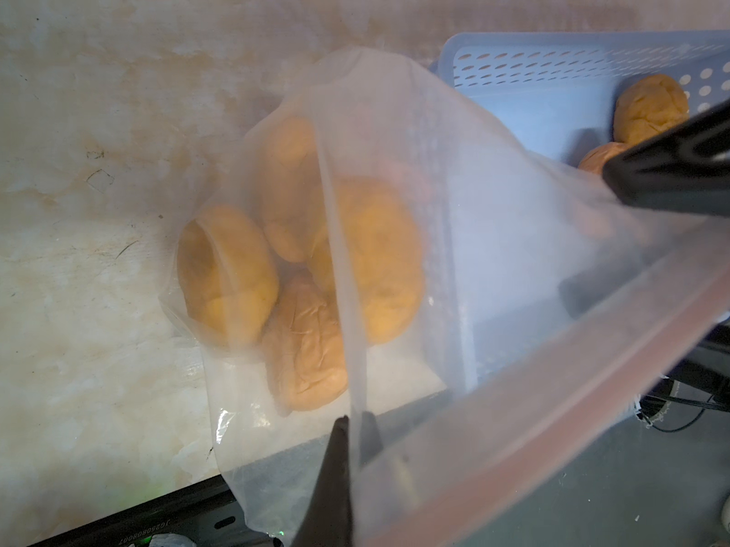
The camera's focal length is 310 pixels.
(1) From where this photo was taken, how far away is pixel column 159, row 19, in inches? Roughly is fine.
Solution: About 7 in
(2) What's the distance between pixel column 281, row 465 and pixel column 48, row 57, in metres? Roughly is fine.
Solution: About 0.32 m
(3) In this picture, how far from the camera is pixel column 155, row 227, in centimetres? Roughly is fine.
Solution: About 20 cm
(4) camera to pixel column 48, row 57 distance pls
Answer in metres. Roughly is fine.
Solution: About 0.17 m
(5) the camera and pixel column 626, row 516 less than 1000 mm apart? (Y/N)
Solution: Y
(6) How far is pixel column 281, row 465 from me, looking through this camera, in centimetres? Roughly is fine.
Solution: About 27 cm
